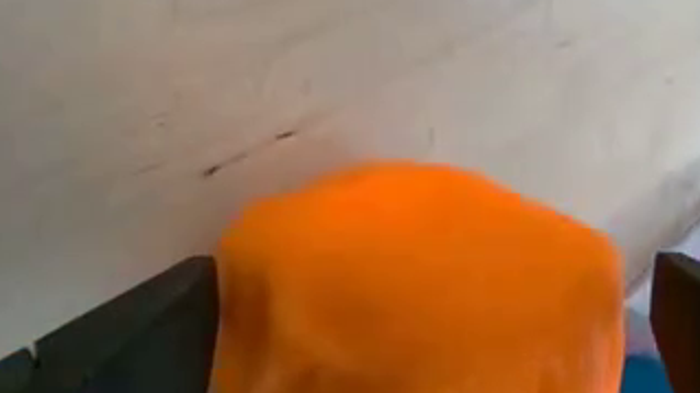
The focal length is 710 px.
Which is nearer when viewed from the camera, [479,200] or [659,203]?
[479,200]

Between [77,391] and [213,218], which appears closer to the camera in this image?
[77,391]

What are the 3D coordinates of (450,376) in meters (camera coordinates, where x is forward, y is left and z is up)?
(0.096, -0.014, -0.024)

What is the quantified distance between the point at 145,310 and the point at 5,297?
1.68 inches

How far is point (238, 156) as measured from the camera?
135mm

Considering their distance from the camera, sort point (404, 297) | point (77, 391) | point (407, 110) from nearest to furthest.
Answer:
point (77, 391) < point (404, 297) < point (407, 110)

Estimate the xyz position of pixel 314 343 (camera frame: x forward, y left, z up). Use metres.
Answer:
(0.102, 0.005, -0.021)

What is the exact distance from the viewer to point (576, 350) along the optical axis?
0.104 meters

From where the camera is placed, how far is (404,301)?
0.105 meters

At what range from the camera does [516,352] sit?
10.0 cm

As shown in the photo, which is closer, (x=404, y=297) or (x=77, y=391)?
(x=77, y=391)

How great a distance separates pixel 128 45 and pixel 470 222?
64 millimetres

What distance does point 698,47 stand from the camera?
241 mm

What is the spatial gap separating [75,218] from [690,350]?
9.5 centimetres

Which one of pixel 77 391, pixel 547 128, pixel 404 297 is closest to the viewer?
pixel 77 391

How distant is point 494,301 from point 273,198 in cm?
5.4

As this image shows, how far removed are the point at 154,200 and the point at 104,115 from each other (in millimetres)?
18

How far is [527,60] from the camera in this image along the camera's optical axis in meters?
0.182

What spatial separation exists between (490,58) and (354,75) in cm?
4.3

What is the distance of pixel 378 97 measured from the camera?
0.154 meters

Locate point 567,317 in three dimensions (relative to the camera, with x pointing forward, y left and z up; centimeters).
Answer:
(10.4, -3.2, -1.7)

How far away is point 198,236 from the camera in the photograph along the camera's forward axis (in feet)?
0.443

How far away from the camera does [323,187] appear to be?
139mm
